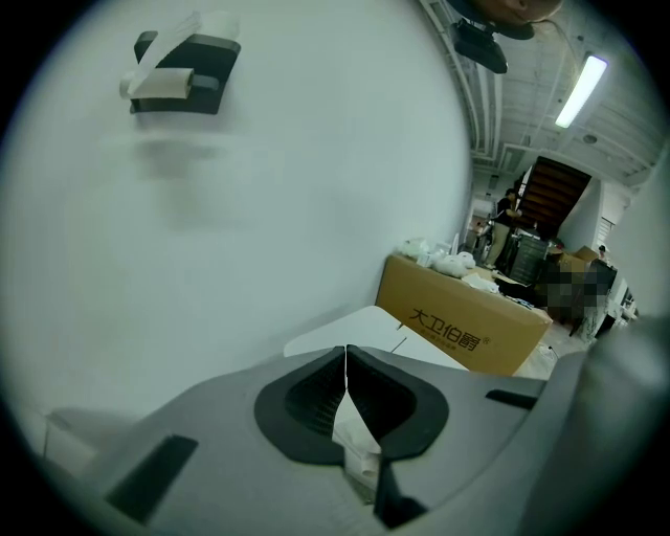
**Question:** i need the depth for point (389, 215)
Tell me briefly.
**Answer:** In camera coordinates, point (389, 215) has a depth of 68.2 centimetres.

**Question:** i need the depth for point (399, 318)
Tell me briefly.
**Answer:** In camera coordinates, point (399, 318) has a depth of 77.4 centimetres.

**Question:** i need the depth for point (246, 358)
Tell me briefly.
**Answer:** In camera coordinates, point (246, 358) has a depth of 39.9 centimetres.

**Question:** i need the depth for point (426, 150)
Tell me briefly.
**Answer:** In camera coordinates, point (426, 150) has a depth of 75.3 centimetres.

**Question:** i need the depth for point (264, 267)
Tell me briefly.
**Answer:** In camera coordinates, point (264, 267) has a depth of 36.0 centimetres.

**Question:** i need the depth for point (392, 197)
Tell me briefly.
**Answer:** In camera coordinates, point (392, 197) has a depth of 64.7 centimetres.

